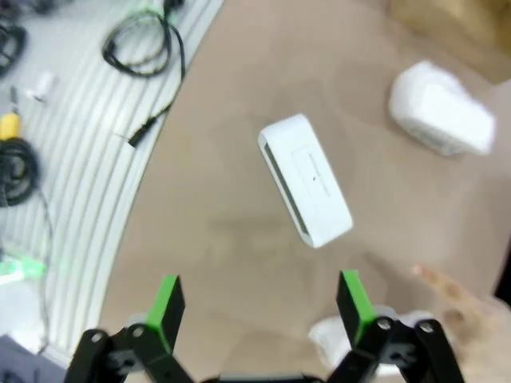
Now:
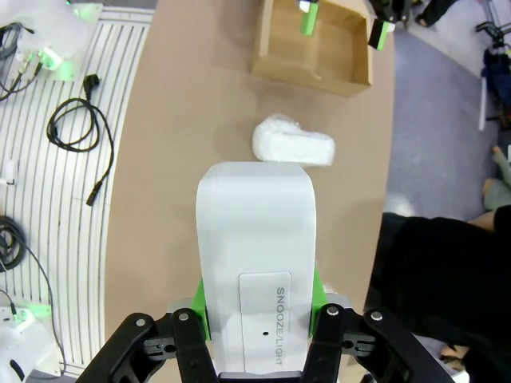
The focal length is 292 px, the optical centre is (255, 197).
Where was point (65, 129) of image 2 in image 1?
[127, 47]
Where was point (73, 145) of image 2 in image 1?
[132, 67]
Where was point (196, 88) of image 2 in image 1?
[319, 12]
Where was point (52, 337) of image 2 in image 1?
[38, 303]
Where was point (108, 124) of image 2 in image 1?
[184, 49]
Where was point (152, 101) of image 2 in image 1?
[256, 13]
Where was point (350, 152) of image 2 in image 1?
[492, 151]
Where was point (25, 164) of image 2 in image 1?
[65, 82]
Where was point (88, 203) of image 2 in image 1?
[131, 142]
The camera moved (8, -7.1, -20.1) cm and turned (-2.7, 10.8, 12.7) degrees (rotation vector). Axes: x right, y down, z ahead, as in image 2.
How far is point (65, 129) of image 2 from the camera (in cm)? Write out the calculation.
Same point in image 1: (127, 47)
Lens distortion: too large to triangulate
Estimated depth ≈ 60.2 cm
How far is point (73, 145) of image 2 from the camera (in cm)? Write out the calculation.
Same point in image 1: (132, 67)
Lens distortion: too large to triangulate
Estimated depth ≈ 60.6 cm
